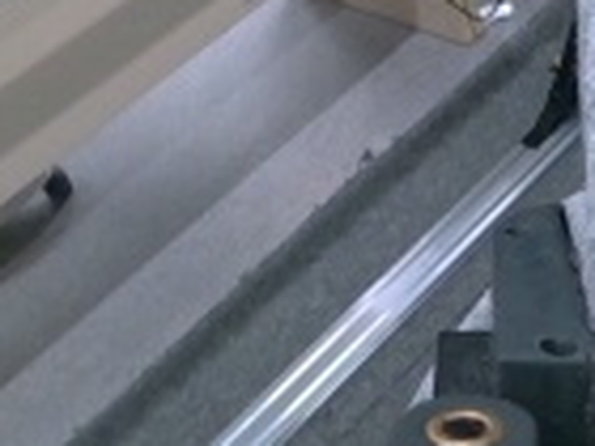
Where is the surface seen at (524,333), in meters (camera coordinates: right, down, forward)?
(0.021, 0.010, 0.083)

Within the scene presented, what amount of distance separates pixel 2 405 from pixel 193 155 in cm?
55.2

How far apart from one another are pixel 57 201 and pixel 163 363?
0.535 metres

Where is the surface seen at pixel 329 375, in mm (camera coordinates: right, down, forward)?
(50, 214, 1306)

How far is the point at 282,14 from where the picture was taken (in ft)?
6.660

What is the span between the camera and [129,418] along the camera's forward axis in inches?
55.49

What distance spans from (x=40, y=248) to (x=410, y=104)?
2.347 ft

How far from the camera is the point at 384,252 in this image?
1.424 m

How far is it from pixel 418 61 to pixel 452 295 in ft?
1.905

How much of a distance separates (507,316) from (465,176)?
1.409 m

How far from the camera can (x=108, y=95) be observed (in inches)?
53.79

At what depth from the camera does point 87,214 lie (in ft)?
5.913

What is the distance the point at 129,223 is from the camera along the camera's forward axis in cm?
173.6

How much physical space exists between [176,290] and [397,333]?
1.373 ft

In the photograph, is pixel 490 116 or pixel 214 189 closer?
pixel 490 116

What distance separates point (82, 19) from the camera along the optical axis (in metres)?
1.305

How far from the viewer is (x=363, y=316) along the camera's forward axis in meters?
1.357

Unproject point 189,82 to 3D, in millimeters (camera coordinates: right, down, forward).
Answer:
(-209, -288, 1983)

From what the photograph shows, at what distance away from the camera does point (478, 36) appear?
5.598ft
